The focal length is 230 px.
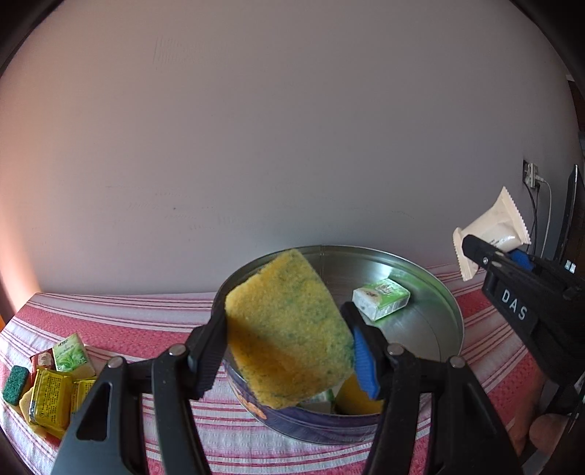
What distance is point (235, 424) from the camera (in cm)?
14.4

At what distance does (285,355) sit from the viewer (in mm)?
92

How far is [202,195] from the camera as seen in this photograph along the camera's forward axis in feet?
0.94

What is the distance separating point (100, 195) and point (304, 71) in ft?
1.17

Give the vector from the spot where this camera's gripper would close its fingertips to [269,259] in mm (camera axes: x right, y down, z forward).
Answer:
(-23, -22, 175)

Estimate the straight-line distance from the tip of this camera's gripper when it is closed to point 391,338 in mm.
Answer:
175

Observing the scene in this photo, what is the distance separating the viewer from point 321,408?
0.377ft

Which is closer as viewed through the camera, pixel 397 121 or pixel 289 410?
pixel 289 410

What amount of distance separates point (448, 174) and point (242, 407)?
0.47 metres

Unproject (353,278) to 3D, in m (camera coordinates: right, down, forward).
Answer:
(0.102, 0.044, 0.333)

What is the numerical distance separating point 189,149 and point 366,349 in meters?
0.30

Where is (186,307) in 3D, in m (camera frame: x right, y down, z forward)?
(-0.147, 0.084, 0.297)

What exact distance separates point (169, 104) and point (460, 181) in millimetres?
514

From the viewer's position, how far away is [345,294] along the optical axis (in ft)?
1.05

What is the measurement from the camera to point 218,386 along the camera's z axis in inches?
7.13

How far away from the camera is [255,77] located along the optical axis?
0.23m

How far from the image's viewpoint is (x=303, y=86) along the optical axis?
0.24 m

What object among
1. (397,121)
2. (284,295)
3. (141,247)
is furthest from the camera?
(141,247)

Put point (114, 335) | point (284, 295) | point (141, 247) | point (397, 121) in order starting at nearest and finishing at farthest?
1. point (284, 295)
2. point (114, 335)
3. point (397, 121)
4. point (141, 247)

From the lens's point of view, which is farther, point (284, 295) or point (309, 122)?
point (309, 122)

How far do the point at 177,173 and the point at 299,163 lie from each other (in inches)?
6.68

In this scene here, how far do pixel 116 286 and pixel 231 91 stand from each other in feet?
1.22

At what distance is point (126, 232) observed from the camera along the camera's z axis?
28.7 cm

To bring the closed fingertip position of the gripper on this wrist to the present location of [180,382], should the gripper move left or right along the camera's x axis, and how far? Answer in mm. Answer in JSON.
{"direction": "left", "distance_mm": 35}

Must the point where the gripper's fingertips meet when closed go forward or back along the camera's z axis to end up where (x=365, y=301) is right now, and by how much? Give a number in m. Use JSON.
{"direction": "forward", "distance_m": 0.132}

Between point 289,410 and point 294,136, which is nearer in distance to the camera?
point 289,410

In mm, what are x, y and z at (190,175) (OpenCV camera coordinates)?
(-131, -102, 273)
